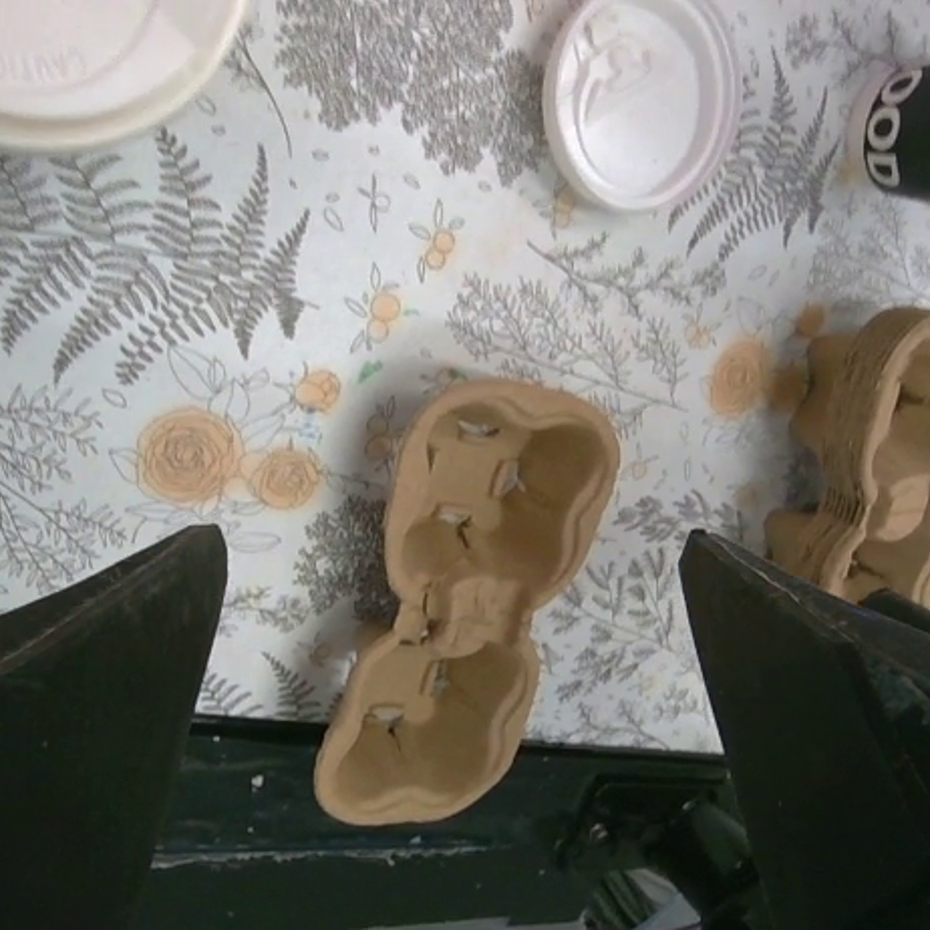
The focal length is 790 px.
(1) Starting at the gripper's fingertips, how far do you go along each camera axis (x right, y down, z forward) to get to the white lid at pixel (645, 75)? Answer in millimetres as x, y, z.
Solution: (79, -177, 181)
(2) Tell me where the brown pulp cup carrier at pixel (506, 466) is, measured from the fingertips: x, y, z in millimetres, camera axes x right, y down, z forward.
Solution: (22, -12, 222)
